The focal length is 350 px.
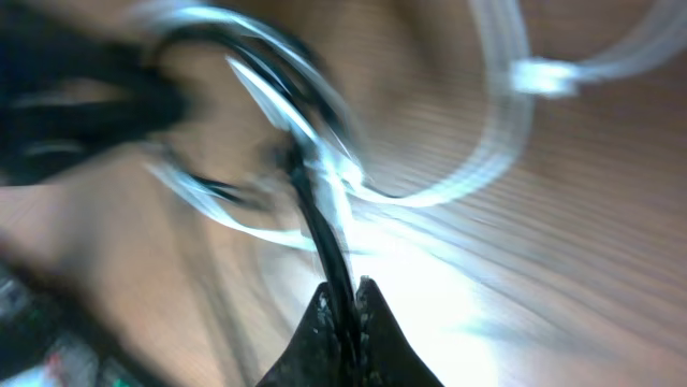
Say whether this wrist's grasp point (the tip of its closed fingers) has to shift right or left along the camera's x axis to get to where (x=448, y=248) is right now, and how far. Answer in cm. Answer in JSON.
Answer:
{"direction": "right", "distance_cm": 6.0}

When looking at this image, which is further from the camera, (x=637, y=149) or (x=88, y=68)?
(x=637, y=149)

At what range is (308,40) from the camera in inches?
8.62

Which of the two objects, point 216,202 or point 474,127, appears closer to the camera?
point 474,127

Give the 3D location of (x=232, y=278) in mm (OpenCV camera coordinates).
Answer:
(-84, 68, 271)

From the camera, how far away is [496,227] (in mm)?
180

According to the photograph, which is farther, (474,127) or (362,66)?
(362,66)

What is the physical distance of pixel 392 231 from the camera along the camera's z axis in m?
0.206

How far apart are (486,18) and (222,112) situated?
18.4cm

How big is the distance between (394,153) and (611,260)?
11.6 centimetres

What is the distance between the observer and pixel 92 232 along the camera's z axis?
35.8cm

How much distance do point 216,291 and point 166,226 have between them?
0.244 feet

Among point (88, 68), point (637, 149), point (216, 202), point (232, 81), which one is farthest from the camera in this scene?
point (216, 202)

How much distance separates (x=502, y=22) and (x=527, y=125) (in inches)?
2.04

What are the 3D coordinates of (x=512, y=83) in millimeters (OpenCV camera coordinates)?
(84, -53, 169)

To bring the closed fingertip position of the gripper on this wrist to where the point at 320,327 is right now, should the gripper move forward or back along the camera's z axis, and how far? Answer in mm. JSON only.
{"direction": "back", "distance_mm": 24}

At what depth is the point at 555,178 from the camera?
0.543 feet

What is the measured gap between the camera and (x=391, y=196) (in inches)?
8.05

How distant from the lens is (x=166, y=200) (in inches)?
11.71

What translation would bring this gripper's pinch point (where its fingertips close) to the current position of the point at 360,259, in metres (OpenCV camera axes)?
(0.013, 0.007, 0.123)

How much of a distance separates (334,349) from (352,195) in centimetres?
15.0

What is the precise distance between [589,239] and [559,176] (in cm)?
3.2

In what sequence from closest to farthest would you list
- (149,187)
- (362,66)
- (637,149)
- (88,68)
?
(88,68), (637,149), (362,66), (149,187)

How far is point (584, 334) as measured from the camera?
6.55 inches

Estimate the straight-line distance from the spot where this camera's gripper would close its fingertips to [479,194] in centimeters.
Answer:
11.9

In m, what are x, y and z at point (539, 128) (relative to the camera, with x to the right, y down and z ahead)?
(0.096, -0.030, 0.166)

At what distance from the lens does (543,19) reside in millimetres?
161
